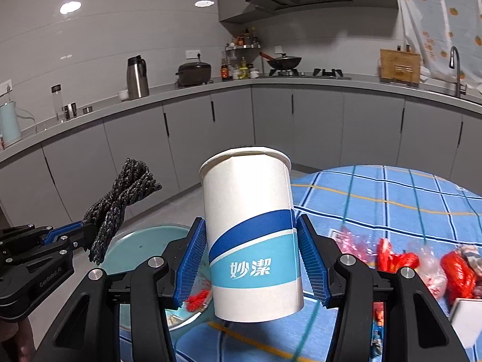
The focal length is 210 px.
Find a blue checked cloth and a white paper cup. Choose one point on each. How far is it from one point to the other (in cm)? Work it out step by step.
Blue checked cloth: at (402, 204), depth ≈ 33.1 cm
White paper cup: at (250, 223), depth ≈ 9.5 cm
Offset across the image ≈ 30.1 cm
Depth offset = 33.1 − 9.5 = 23.6 cm
Total distance = √(offset across the image² + depth offset²) = √(30.1² + 23.6²) = 38.2 cm
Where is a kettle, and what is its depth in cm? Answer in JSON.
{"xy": [137, 81], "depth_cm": 104.5}
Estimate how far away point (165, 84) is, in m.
1.719
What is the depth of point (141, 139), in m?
1.147
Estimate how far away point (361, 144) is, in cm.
131.7
